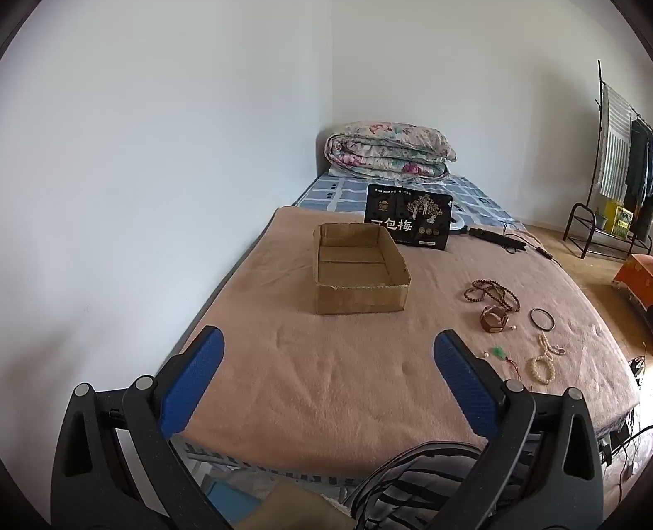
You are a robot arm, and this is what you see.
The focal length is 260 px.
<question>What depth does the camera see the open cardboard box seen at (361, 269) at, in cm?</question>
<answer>Roughly 56.3 centimeters.</answer>
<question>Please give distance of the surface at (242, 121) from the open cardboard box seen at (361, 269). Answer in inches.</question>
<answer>I get 17.6 inches.</answer>
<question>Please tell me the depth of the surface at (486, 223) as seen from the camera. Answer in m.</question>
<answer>Around 0.864 meters.</answer>
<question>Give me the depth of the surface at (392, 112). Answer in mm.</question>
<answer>The surface at (392, 112) sits about 1532 millimeters away.</answer>
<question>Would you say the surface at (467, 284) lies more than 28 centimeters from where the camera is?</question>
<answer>Yes.</answer>
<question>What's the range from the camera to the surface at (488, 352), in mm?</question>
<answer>It's 357 millimeters away.</answer>
